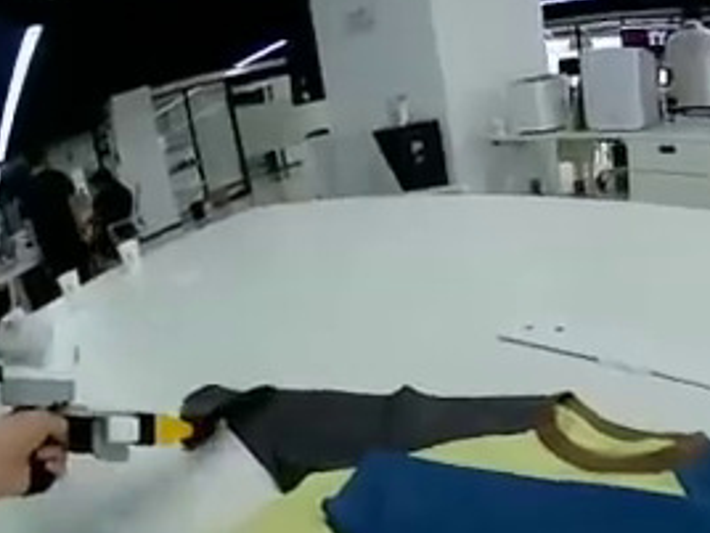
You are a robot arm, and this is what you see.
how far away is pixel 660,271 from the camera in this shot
roughly 25.6 in
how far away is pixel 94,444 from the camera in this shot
roughly 15.9 in
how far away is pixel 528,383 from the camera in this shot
roughly 18.6 in
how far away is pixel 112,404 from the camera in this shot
roughly 27.2 in
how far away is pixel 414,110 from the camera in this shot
roughly 120.7 in
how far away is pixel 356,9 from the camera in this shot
roughly 125.3 in
